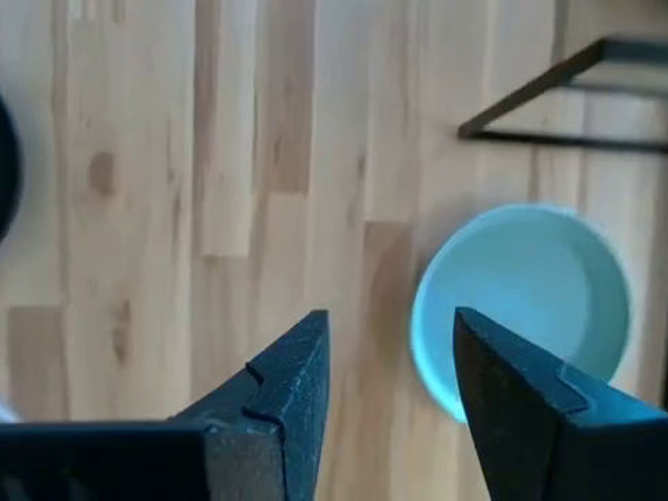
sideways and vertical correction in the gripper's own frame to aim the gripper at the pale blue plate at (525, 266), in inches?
5.2 inches right, then 3.5 inches down
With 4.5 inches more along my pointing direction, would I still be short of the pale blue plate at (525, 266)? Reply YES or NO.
YES
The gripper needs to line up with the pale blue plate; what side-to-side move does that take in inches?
5.2 inches right
